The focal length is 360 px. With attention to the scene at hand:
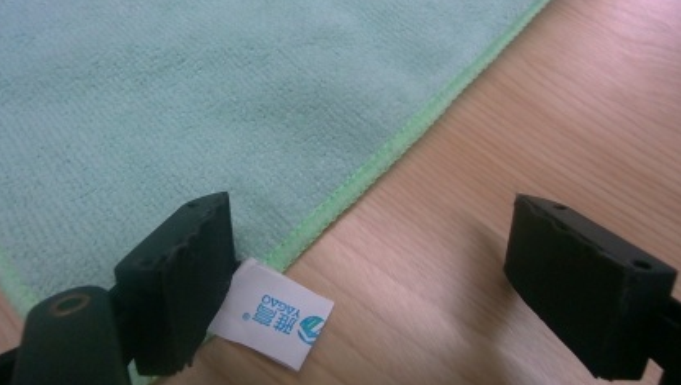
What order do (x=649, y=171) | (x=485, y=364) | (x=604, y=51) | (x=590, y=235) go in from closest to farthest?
(x=590, y=235) < (x=485, y=364) < (x=649, y=171) < (x=604, y=51)

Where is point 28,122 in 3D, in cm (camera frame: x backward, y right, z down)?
(-10.6, -9.4, -2.1)

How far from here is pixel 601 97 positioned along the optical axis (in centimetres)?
13.1

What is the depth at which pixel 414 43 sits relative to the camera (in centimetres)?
13.9

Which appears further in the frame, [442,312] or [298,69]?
[298,69]

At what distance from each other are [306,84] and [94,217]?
7.7cm

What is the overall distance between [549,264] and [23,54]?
17.0 cm

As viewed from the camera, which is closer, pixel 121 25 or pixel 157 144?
pixel 157 144

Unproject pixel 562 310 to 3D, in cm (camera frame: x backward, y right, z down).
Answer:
(-7.1, 4.5, 2.4)

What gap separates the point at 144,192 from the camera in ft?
0.32

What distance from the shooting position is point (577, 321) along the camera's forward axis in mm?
68

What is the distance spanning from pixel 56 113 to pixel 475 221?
133 mm

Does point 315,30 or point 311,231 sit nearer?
point 311,231

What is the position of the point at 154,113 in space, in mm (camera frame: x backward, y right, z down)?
(-109, -57, -24)

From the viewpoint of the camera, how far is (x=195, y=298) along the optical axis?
0.07 metres

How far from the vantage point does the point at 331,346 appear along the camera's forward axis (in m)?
0.10

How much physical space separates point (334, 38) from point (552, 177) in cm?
9.4

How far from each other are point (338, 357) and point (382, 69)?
0.10 meters

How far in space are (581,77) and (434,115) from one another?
62 millimetres

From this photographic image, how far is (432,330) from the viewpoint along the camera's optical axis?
0.318ft

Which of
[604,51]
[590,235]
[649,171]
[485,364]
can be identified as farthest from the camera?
[604,51]

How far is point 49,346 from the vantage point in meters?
0.05

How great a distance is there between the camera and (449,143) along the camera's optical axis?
121mm
